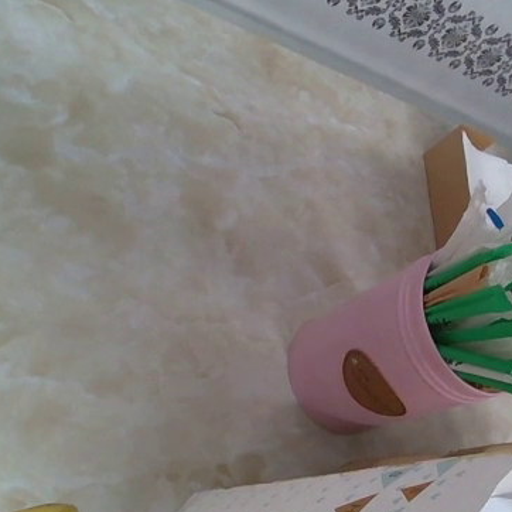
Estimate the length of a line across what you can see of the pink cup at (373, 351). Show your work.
Real span ≈ 9.3 cm
Endpoints: (350, 299), (404, 419)
Span in the image = sqrt((404 - 350)^2 + (419 - 299)^2) = 132 px
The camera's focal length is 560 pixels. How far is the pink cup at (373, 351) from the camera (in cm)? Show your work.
Depth = focal length * real span / span in the image = 560 * 9.3 / 132 = 39.5 cm
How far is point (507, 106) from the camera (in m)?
0.742
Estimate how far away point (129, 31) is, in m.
0.467
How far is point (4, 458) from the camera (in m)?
0.325
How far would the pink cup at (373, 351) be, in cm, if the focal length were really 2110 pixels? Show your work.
Depth = focal length * real span / span in the image = 2110 * 9.3 / 132 = 148.7 cm
